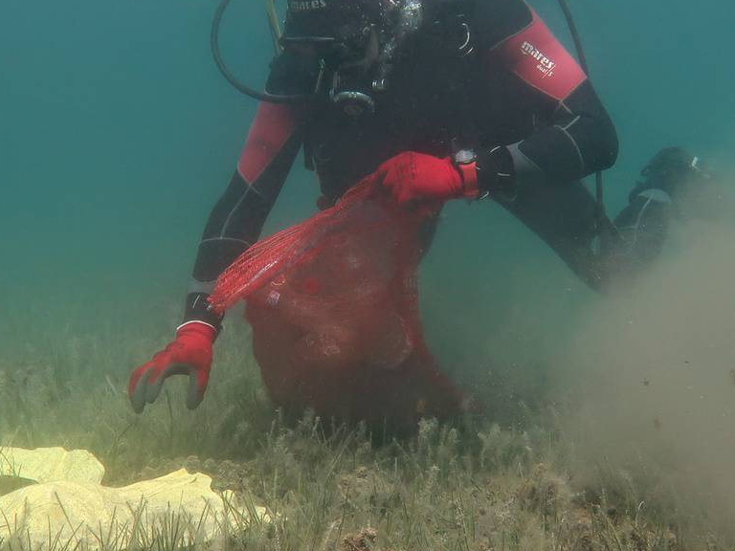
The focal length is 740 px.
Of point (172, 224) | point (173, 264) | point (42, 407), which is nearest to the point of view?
point (42, 407)

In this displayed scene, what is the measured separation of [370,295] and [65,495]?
1.76m

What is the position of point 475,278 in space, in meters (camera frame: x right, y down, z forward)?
(1.46, 0.07, 10.11)

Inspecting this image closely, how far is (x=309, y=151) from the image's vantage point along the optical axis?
5343mm

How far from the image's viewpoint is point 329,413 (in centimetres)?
395

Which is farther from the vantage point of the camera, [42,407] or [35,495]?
[42,407]

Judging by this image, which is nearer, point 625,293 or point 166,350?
point 166,350

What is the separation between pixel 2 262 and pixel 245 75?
1020 inches

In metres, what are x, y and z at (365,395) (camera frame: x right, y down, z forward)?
(-0.02, 0.66, 3.99)

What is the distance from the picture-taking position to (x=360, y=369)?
3945mm

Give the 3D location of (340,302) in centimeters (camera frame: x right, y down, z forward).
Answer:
(-15, 15, 382)

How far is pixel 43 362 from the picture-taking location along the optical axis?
6.14 meters

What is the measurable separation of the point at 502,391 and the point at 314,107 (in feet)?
7.49

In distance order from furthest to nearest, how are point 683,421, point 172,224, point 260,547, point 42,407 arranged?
point 172,224 > point 42,407 > point 683,421 > point 260,547

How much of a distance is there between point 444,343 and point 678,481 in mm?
3951

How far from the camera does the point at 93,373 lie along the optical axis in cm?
549

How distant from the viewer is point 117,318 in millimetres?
9608

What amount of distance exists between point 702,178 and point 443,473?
15.1 ft

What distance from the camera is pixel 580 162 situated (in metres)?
4.72

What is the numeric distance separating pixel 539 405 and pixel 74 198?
80226 mm

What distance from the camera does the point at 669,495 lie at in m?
2.63

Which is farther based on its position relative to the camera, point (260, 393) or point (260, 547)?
point (260, 393)

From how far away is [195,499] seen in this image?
2.81m
